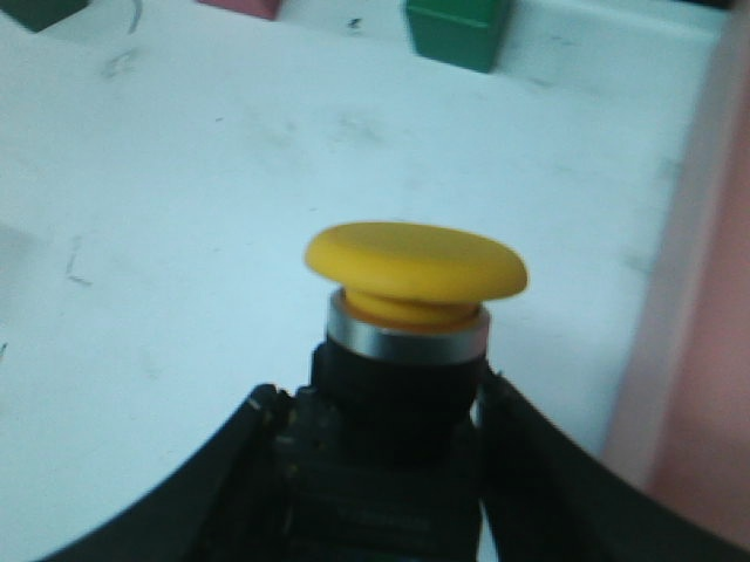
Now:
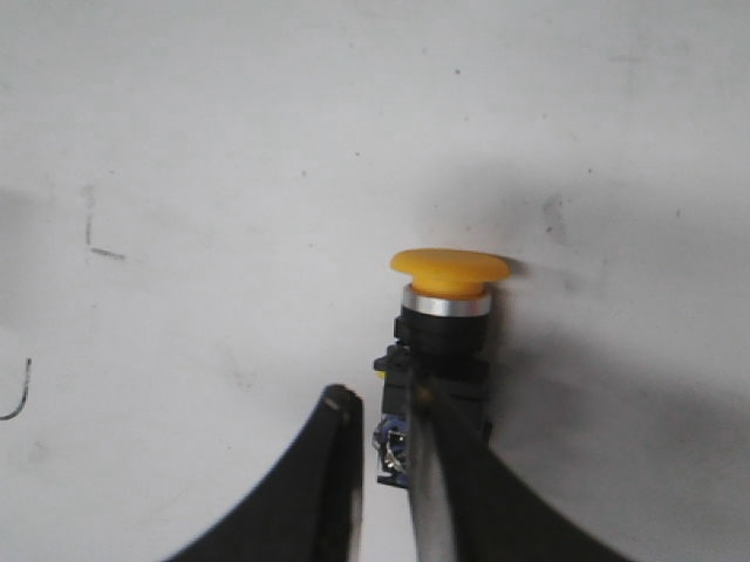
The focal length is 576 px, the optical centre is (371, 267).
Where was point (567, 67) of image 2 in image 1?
[370, 214]
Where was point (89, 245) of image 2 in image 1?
[68, 273]
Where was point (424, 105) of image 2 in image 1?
[292, 221]
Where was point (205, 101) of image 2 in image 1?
[165, 197]
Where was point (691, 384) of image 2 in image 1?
hidden
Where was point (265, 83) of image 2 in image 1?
[204, 194]
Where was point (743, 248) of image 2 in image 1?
hidden
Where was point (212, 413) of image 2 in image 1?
[126, 394]
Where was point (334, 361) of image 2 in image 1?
[213, 366]
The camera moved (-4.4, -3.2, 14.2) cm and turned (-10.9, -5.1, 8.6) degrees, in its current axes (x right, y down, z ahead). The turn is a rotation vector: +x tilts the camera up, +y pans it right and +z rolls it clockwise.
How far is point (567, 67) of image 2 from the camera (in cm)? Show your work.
Same point in image 1: (370, 214)
Lens distortion: small
Without the rotation = (370, 214) rotated by (10.9, 5.1, -8.6) degrees = (406, 97)
Disparity in x = 406 - 567 = -161 px
Pixels from centre = 406 - 371 = 35 px
Depth = (focal length × move right - pixels from centre × move ahead) / disparity = (576 × (-4.4) - 35 × 14.2) / (-161) = (-2534.4 - 497) / (-161) = -3031.4 / (-161) = 18.8 cm
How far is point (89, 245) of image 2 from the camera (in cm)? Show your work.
Same point in image 1: (68, 273)
Lens distortion: small
Without the rotation = (68, 273) rotated by (10.9, 5.1, -8.6) degrees = (124, 205)
Disparity in y = 205 - 245 = -40 px
Pixels from centre = 205 - 267 = -62 px
Depth = (focal length × move down - pixels from centre × move ahead) / disparity = (576 × (-3.2) - (-62) × 14.2) / (-40) = (-1843.2 - (-880.4)) / (-40) = -962.8 / (-40) = 24.1 cm
